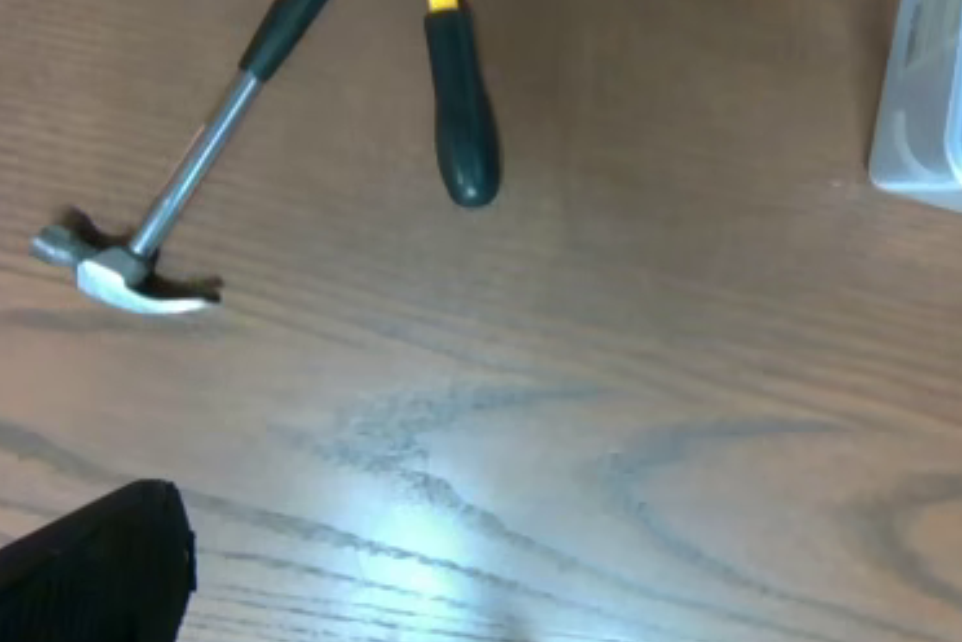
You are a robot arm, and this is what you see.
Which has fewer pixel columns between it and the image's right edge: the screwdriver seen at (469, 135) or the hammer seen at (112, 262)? The screwdriver.
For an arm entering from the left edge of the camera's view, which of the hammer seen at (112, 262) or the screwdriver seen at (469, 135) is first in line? The hammer.
